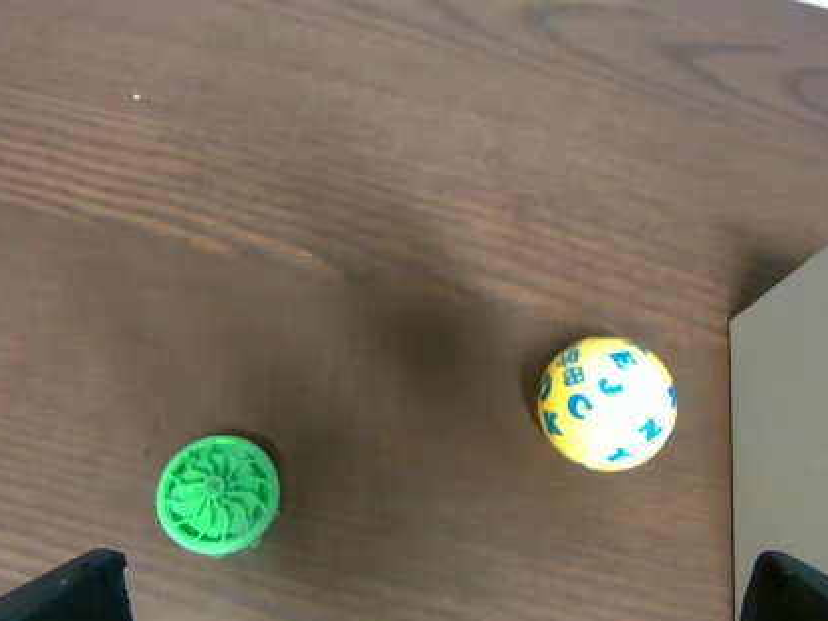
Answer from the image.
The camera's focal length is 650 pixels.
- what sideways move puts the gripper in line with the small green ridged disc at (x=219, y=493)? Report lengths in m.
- Best guess: 0.090 meters left.
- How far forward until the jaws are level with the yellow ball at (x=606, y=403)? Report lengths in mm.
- The yellow ball at (x=606, y=403) is 179 millimeters ahead.
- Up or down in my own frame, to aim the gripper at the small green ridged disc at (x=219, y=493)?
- The gripper should go down.
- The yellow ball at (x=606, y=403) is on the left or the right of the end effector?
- Hmm, right.
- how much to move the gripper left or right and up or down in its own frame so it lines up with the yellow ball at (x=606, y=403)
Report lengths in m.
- You'd move 0.080 meters right and 0.073 meters down.
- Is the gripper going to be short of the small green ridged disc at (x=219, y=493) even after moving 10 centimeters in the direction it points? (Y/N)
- Y
